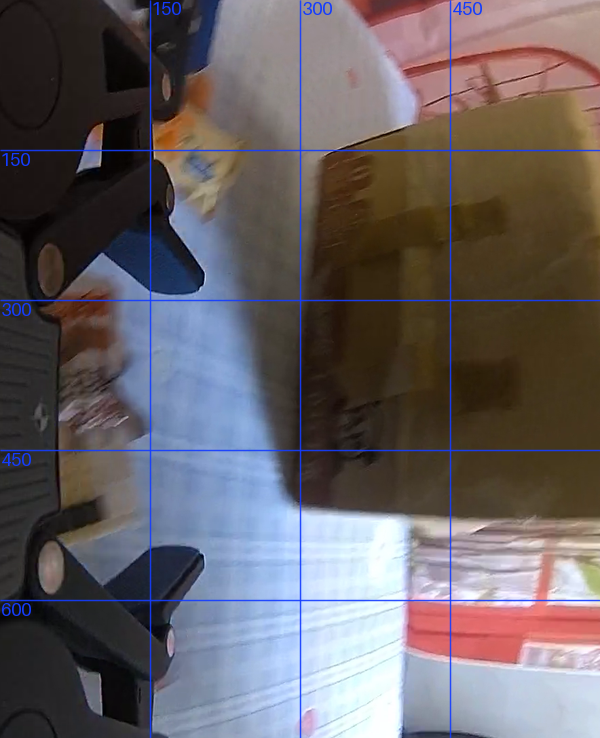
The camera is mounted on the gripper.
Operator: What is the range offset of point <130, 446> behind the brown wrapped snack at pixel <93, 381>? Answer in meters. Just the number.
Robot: 0.032
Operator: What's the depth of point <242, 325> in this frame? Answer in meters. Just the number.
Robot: 0.313
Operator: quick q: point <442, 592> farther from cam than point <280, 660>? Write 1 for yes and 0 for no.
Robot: 1
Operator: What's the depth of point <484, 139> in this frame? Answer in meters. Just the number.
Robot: 0.315
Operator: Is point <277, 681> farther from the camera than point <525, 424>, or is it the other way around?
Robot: point <277, 681>
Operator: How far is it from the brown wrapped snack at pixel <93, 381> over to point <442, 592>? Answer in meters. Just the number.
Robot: 0.595
